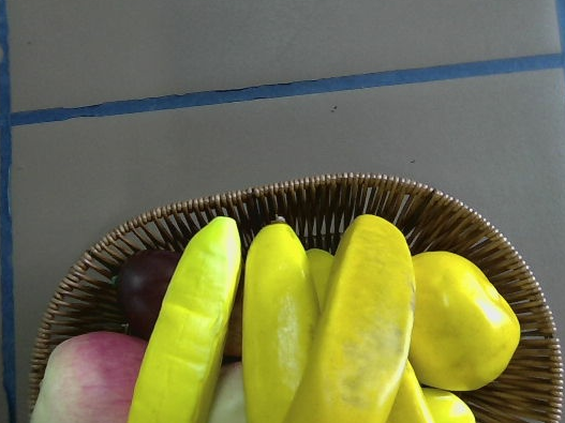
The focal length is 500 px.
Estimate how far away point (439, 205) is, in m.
0.294
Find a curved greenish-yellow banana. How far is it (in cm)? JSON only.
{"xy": [180, 366], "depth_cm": 23.3}
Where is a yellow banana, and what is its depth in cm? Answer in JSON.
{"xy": [280, 299], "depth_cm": 24.1}
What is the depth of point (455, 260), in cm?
27.3
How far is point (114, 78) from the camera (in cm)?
36.4
